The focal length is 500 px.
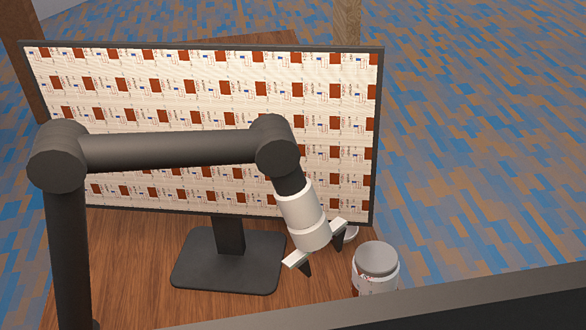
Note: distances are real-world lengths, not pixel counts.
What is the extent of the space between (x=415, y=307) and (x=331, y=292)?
68.4 cm

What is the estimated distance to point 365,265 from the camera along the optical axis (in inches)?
35.17

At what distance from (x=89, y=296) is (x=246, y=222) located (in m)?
0.480

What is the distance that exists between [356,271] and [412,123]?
176.5 cm

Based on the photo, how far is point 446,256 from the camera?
1.850 m

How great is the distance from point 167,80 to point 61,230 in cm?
30.0

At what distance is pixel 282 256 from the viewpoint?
1.042 metres

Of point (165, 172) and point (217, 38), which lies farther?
point (217, 38)

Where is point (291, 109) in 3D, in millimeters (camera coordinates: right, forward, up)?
(-3, 798, 89)

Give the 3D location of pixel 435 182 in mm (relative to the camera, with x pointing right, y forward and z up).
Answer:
(617, 2184, -75)

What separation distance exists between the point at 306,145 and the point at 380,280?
276 mm

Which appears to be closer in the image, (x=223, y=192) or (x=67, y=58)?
(x=67, y=58)

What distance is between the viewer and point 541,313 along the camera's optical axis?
1.075ft

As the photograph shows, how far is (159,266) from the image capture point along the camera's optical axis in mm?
1049

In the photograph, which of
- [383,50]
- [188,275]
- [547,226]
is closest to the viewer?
[383,50]

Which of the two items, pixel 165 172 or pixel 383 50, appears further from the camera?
pixel 165 172

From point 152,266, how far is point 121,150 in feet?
1.771

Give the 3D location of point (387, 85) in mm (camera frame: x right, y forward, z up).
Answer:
(539, 2873, 453)

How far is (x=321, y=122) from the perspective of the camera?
2.641 ft

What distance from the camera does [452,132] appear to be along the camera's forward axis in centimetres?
247.4

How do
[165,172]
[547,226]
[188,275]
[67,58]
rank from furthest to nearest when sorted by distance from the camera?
[547,226] → [188,275] → [165,172] → [67,58]

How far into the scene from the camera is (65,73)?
2.683 ft

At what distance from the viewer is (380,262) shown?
897 mm
